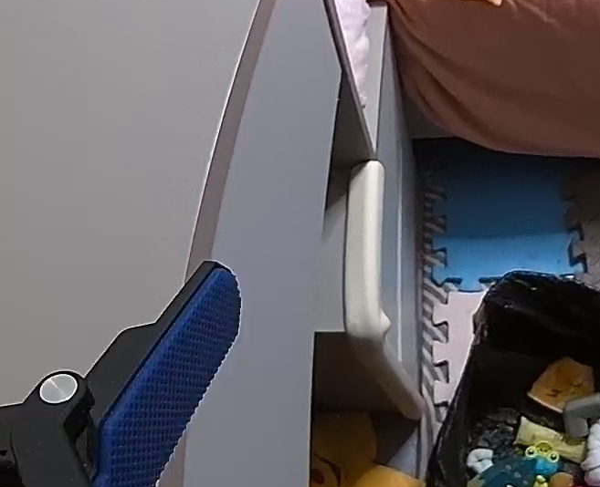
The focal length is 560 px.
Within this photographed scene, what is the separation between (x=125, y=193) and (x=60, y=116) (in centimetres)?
7.4

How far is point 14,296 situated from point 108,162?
0.239ft

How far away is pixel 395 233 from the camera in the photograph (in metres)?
0.728

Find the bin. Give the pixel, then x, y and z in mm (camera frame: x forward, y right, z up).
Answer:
(496, 327), at (707, 251, -117)

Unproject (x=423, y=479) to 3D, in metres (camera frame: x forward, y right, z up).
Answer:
(0.825, 0.167, -0.378)

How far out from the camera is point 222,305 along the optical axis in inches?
4.79

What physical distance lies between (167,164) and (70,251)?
0.055 m

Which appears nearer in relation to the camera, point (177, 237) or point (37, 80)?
point (177, 237)

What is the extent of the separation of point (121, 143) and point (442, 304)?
0.779 meters

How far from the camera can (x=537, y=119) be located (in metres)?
0.835

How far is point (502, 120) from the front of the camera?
848 mm

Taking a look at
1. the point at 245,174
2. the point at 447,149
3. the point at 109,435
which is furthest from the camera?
the point at 447,149

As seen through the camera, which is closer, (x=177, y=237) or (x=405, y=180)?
(x=177, y=237)

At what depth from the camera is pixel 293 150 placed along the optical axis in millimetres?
333

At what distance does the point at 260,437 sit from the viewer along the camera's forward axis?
0.255 meters

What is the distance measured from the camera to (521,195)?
3.206 feet

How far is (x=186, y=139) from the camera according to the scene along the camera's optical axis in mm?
232

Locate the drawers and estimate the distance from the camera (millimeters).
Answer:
(368, 264), 531 millimeters

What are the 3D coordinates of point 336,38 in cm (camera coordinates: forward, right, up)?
(43.6, 2.6, 16.5)
